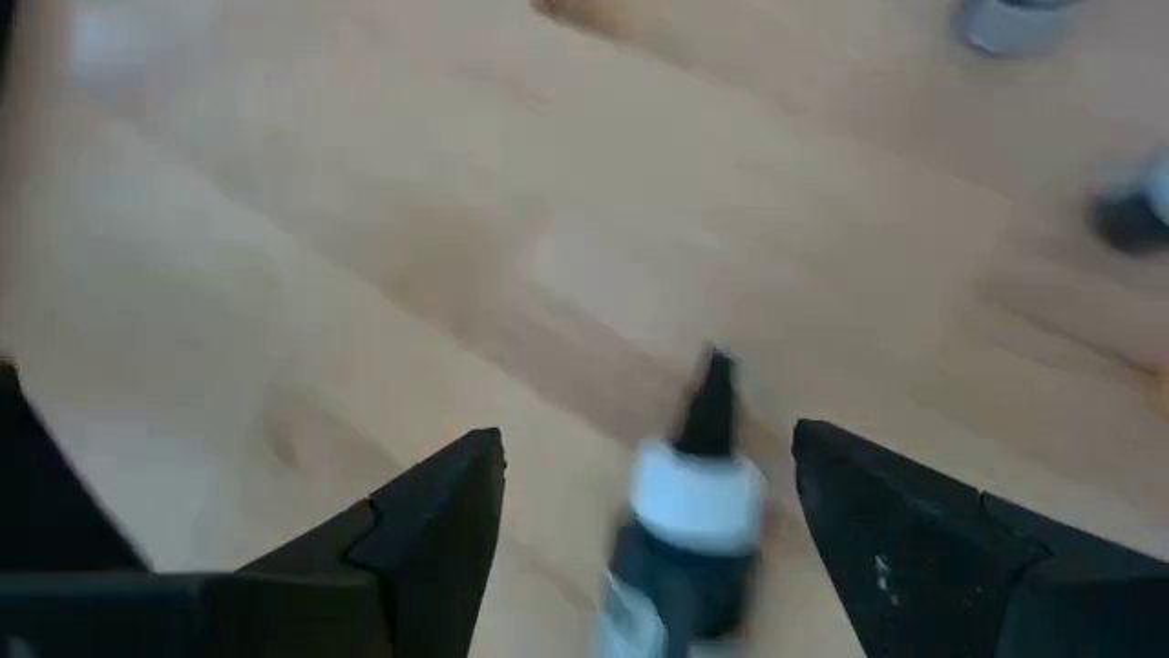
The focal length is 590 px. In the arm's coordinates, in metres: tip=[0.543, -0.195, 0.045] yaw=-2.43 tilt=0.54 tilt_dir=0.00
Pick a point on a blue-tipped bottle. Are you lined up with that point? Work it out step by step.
Blue-tipped bottle: at (676, 585)
Going straight down, the gripper lands at: (682, 420)
Error right in the image ≈ 0.002 m
Error up in the image ≈ -0.033 m
Image right, in the arm's axes = (cos(yaw), sin(yaw)) = (cos(-2.43), sin(-2.43)) = (-0.757, -0.653)
Image up, in the arm's axes = (-sin(yaw), cos(yaw)) = (0.653, -0.757)
Move = error right × image right + error up × image up = 0.002 × (-0.757, -0.653) + (-0.033) × (0.653, -0.757) = (-0.023, 0.024) m
Goal = tip + move = (0.543, -0.195) + (-0.023, 0.024) = (0.520, -0.171) m
Distance to move = √((-0.023)² + 0.024²) = 0.033 m
Lined up (within 0.02 m)? 0.033 ≥ 0.02, so no
